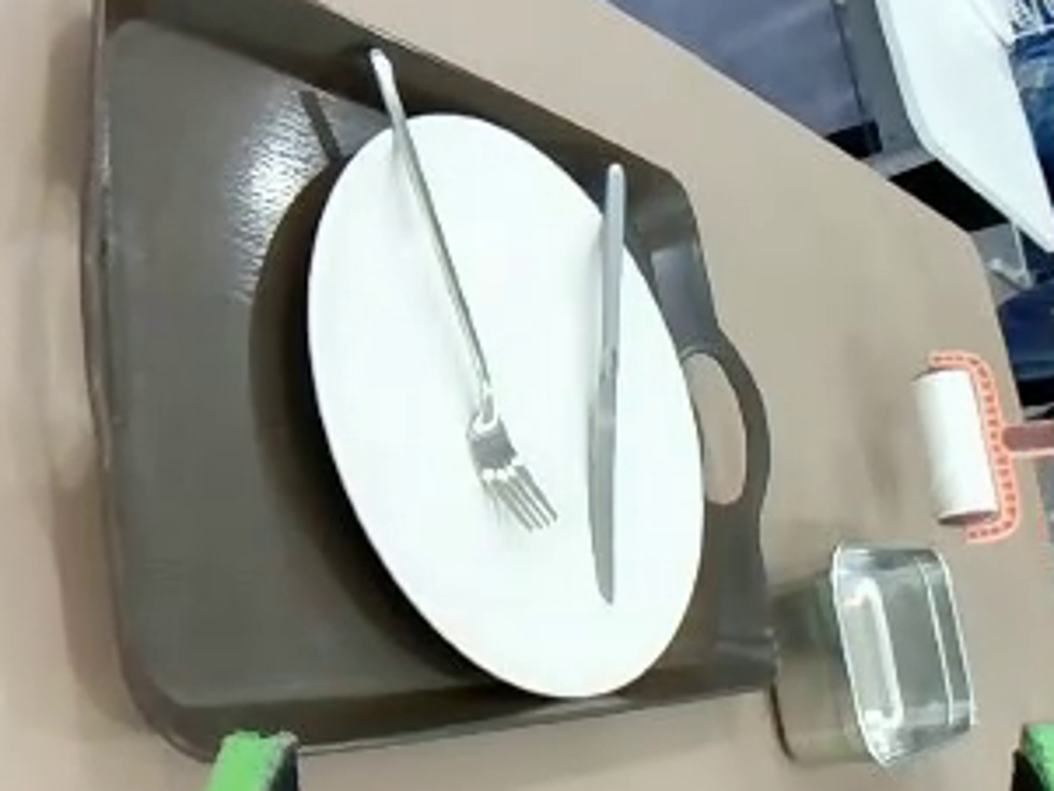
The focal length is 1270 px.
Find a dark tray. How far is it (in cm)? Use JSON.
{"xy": [260, 614], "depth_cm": 41.0}
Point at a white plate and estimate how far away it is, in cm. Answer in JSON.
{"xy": [498, 589], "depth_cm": 50.1}
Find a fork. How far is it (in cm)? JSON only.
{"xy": [523, 502], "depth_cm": 52.6}
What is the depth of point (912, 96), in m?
1.34
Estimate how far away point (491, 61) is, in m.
0.62
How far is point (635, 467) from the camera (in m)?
0.60
